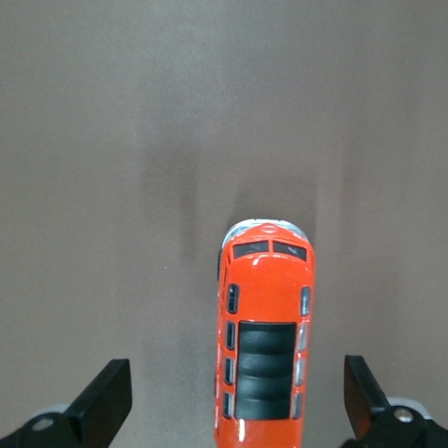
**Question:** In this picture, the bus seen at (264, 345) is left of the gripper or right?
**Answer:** Right.

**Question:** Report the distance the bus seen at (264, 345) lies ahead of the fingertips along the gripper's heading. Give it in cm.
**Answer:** 0.6 centimeters.

